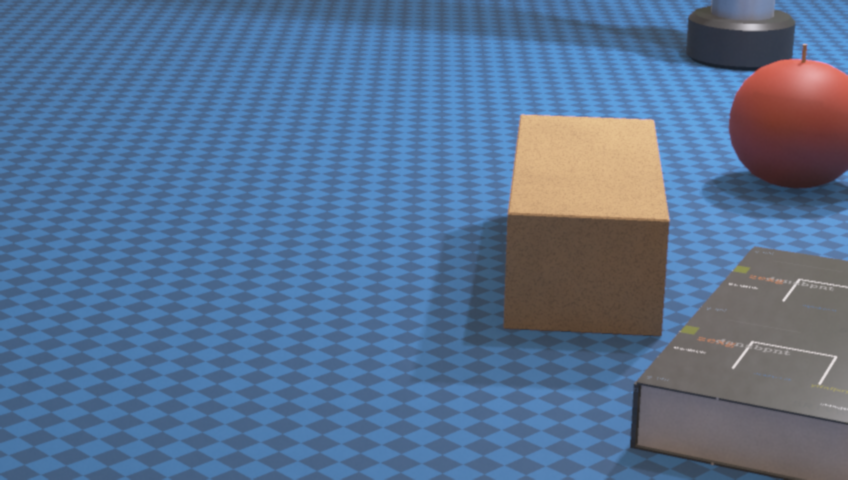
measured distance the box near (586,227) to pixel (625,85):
0.478 m
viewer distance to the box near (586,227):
0.764 m
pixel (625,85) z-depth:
1.225 m
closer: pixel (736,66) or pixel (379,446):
pixel (379,446)
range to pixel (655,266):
0.767 m
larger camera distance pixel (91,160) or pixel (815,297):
pixel (91,160)
